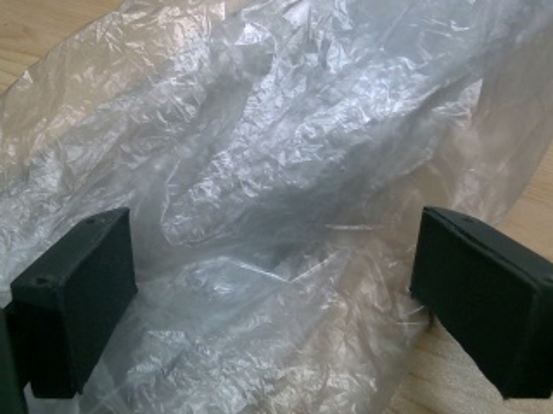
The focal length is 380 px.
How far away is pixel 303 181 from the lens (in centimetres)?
11.5

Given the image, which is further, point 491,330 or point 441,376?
point 441,376

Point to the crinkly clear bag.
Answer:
(284,156)

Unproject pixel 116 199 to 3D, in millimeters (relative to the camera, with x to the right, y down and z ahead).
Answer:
(-49, -2, 112)

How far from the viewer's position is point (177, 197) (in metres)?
0.110

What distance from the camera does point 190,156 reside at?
11.8cm

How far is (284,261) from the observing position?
0.107 m

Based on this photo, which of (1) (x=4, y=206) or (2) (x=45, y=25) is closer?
(1) (x=4, y=206)

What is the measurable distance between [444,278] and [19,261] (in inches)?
4.25

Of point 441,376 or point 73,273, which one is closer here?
point 73,273

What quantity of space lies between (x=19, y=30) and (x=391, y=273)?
6.96 inches

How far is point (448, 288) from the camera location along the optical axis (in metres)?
0.080

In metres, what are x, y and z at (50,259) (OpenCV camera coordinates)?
(-0.039, 0.009, 0.062)

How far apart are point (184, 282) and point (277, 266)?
0.026 m

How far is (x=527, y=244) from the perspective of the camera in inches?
4.47

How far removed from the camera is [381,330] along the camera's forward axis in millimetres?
99

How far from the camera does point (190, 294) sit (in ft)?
0.329

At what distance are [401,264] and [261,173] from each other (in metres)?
0.048
